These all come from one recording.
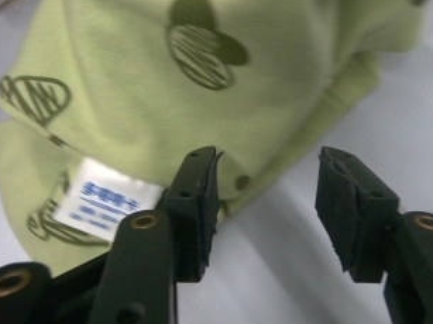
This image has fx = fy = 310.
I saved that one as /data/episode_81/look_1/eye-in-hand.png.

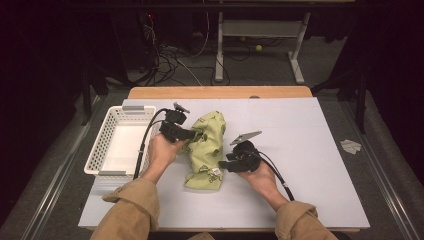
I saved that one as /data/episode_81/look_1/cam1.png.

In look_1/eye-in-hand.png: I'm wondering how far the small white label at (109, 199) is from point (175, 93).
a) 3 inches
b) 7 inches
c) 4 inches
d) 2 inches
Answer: d
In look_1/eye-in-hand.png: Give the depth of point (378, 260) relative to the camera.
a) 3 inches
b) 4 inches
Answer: a
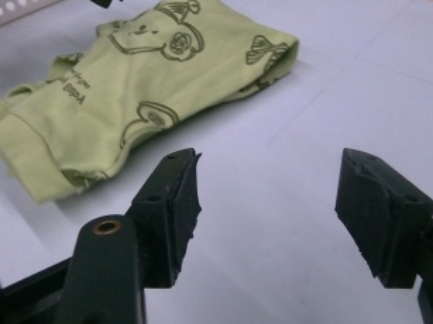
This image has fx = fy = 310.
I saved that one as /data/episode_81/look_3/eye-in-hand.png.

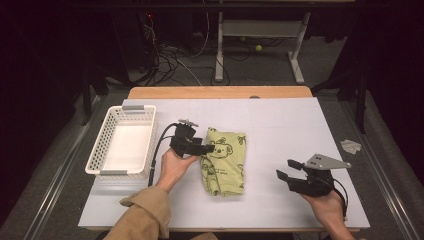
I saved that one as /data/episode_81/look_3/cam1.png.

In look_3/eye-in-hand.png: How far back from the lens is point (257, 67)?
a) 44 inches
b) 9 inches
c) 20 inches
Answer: b
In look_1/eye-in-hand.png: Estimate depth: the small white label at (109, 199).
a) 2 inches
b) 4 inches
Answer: b
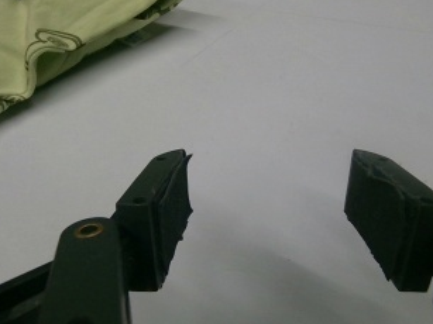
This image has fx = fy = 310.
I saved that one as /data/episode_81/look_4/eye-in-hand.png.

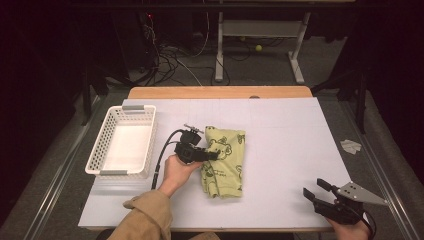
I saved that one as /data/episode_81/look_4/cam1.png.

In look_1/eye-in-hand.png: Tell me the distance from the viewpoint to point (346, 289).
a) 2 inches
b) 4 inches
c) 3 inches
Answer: b
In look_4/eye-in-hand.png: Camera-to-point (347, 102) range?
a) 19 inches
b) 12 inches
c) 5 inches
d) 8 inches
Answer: d
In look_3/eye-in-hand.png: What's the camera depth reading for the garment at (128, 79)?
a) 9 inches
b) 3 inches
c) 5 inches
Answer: a
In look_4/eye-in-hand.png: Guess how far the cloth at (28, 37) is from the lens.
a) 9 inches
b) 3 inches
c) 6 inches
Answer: a
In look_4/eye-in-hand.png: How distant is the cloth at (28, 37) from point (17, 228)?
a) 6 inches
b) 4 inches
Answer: a
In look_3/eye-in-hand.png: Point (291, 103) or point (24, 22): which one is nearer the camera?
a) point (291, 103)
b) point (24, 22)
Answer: a
